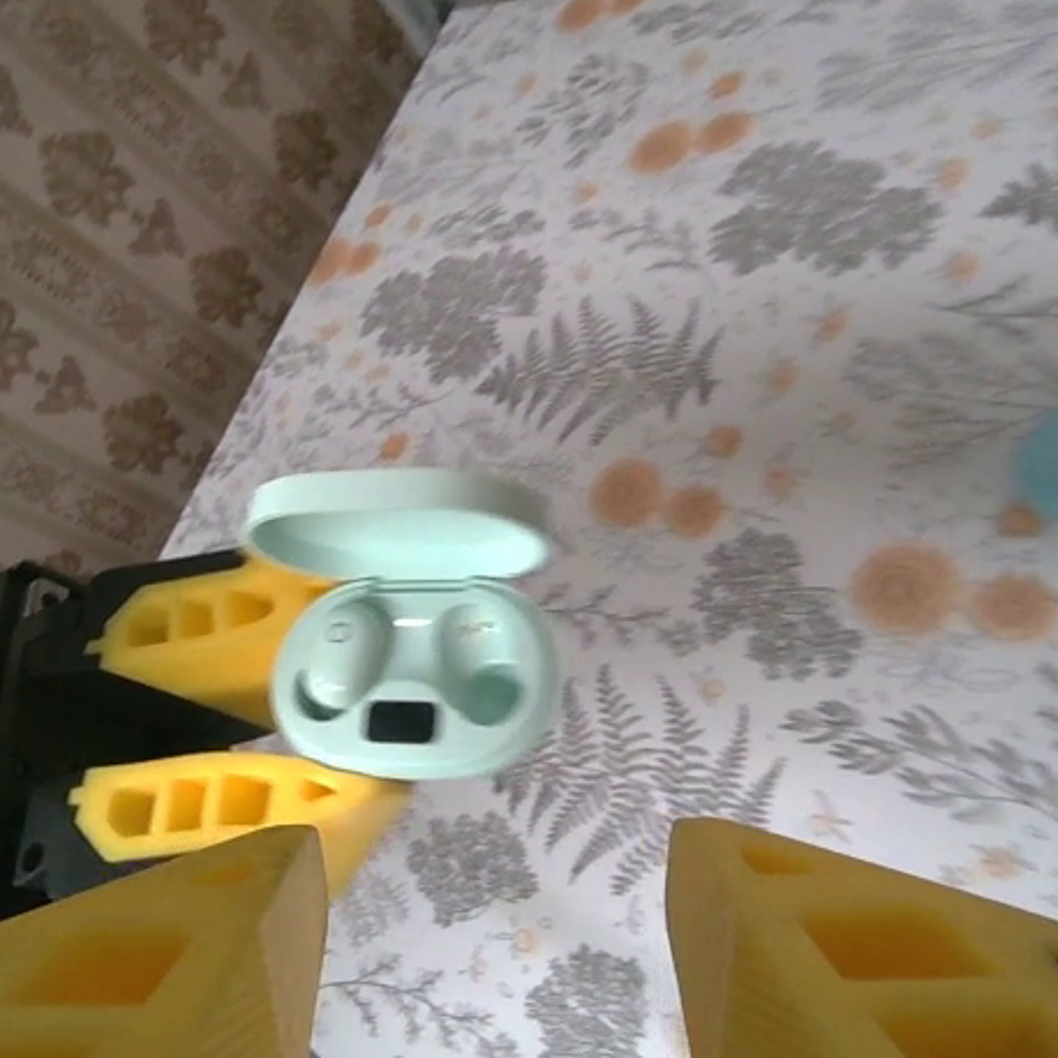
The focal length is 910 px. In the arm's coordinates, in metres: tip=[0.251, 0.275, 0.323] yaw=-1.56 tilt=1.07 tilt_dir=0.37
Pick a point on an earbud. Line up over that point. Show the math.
Earbud: at (352, 641)
Where the gripper would land: (953, 979)
Gap right in the picture ≈ -0.062 m
Gap up in the picture ≈ 0.056 m
Picture right, in the arm's axes = (cos(yaw), sin(yaw)) = (cos(-1.56), sin(-1.56)) = (0.011, -1.000)
Picture up, in the arm's axes = (-sin(yaw), cos(yaw)) = (1.000, 0.011)
Move = gap right × picture right + gap up × picture up = -0.062 × (0.011, -1.000) + 0.056 × (1.000, 0.011) = (0.055, 0.063) m
New position = tip + move = (0.251, 0.275) + (0.055, 0.063) = (0.306, 0.338) m
Length of the move = √(0.055² + 0.063²) = 0.084 m
Lined up before moving (within 0.02 m)? 0.084 ≥ 0.02, so no
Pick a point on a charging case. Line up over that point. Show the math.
Charging case: at (419, 541)
Where the gripper would land: (953, 979)
Gap right in the picture ≈ -0.041 m
Gap up in the picture ≈ 0.068 m
Picture right, in the arm's axes = (cos(yaw), sin(yaw)) = (cos(-1.56), sin(-1.56)) = (0.011, -1.000)
Picture up, in the arm's axes = (-sin(yaw), cos(yaw)) = (1.000, 0.011)
Move = gap right × picture right + gap up × picture up = -0.041 × (0.011, -1.000) + 0.068 × (1.000, 0.011) = (0.068, 0.042) m
New position = tip + move = (0.251, 0.275) + (0.068, 0.042) = (0.319, 0.317) m
Length of the move = √(0.068² + 0.042²) = 0.080 m
Lined up before moving (within 0.02 m)? 0.080 ≥ 0.02, so no
